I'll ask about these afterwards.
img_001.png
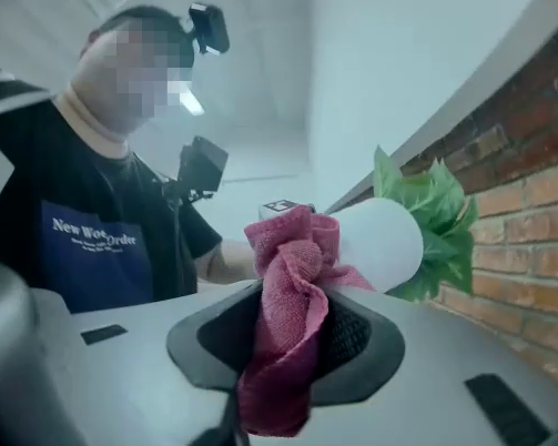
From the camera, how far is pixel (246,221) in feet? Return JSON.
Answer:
{"estimate_ft": 8.8}
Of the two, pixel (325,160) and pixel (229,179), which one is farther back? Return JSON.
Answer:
{"estimate": "pixel (229,179)"}
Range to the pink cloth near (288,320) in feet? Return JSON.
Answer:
{"estimate_ft": 0.3}
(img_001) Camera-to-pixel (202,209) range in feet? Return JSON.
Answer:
{"estimate_ft": 9.2}
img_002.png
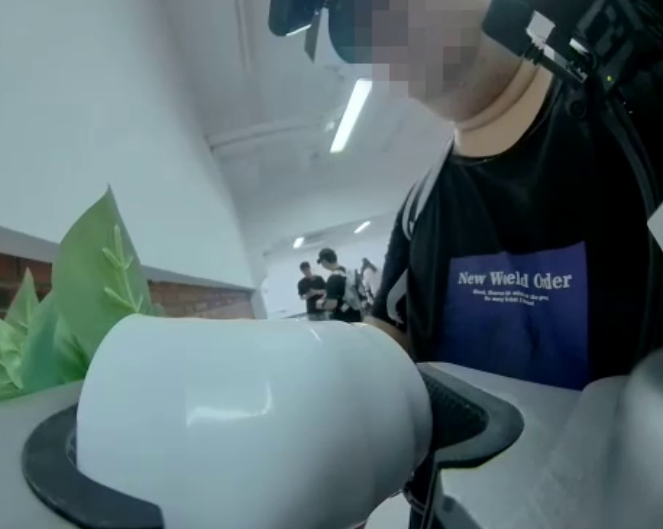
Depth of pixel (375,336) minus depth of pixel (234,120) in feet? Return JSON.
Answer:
{"estimate_ft": -6.1}
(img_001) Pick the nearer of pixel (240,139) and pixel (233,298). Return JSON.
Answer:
{"estimate": "pixel (233,298)"}
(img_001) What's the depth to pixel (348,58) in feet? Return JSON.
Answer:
{"estimate_ft": 1.5}
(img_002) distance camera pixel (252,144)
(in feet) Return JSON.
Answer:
{"estimate_ft": 6.5}
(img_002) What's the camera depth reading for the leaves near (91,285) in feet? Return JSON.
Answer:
{"estimate_ft": 0.2}
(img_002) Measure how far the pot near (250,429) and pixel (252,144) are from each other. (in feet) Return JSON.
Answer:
{"estimate_ft": 8.1}
